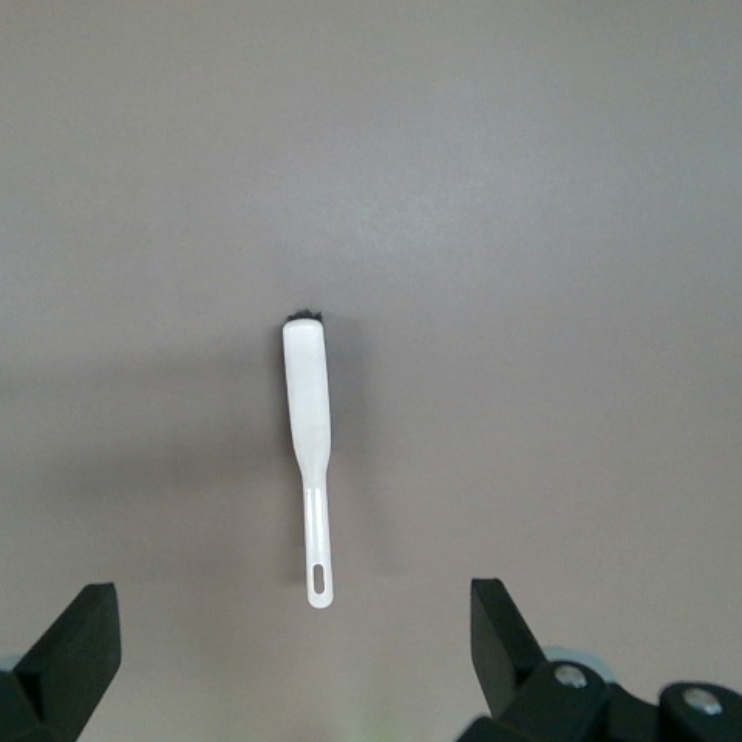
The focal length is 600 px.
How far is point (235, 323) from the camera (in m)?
0.608
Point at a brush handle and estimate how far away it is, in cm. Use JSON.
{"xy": [316, 495], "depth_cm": 59.0}
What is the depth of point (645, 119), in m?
0.577
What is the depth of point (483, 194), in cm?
58.7
